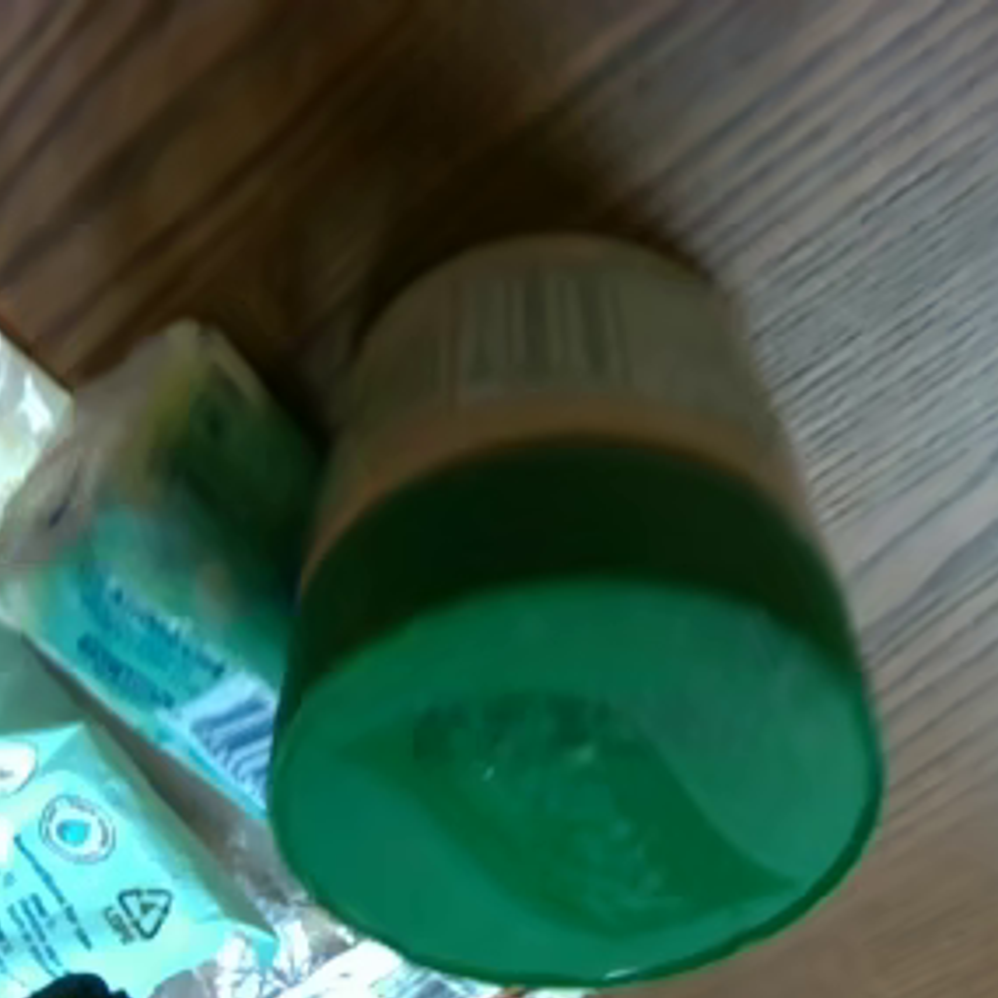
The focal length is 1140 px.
Is the green lid more than 3 centimetres in width?
A. Yes
B. No
-> A.
